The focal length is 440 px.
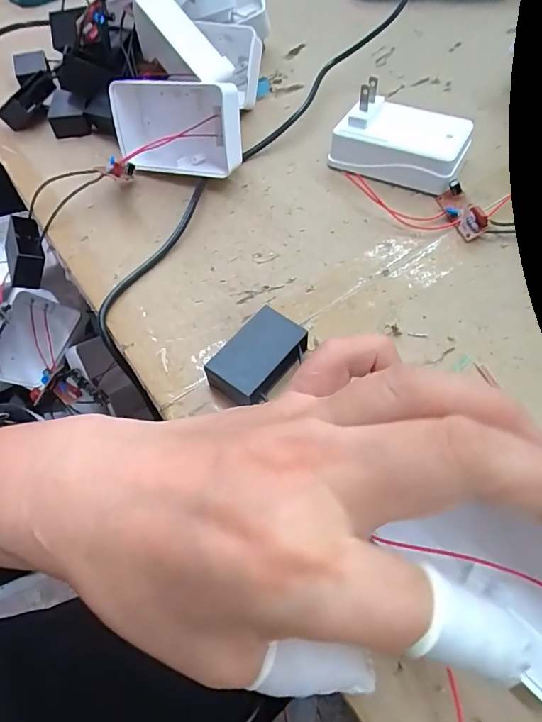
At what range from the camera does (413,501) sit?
4.16 inches

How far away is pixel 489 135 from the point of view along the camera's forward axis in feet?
1.096

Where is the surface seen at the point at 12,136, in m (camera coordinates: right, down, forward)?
(-0.222, -0.193, 0.376)

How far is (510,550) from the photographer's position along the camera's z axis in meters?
0.157

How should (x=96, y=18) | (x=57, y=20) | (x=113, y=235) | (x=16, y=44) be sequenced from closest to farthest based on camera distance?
(x=113, y=235) < (x=96, y=18) < (x=57, y=20) < (x=16, y=44)

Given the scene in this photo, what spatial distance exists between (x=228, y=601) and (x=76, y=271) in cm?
24.0

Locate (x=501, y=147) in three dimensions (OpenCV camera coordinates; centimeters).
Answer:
(17.3, -16.0, 32.7)

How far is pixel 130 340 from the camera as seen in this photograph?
0.244m

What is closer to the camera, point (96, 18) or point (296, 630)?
point (296, 630)

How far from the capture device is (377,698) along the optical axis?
155 millimetres

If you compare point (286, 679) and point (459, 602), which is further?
point (286, 679)

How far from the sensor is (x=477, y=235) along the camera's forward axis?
0.270 meters

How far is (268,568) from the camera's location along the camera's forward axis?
95mm

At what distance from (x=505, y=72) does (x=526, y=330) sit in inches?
10.79

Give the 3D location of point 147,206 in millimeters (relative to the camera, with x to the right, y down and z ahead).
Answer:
(-87, -109, 309)

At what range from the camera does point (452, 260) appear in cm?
26.5

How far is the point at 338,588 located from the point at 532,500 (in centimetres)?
5.1

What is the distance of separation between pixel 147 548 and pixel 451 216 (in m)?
0.265

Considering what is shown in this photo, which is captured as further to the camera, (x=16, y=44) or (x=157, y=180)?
(x=16, y=44)

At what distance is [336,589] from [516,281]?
223 mm

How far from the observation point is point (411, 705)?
0.153 m

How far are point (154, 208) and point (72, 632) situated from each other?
340mm

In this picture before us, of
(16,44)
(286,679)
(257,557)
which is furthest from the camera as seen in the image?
(16,44)
